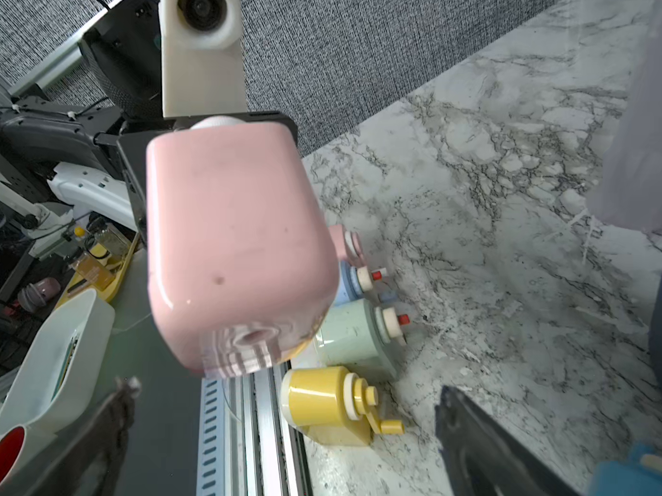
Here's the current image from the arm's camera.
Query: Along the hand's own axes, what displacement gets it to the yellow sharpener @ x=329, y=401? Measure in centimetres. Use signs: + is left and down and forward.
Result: -3.7, 16.1, 12.3
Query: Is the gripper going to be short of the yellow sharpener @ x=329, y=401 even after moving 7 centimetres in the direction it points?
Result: yep
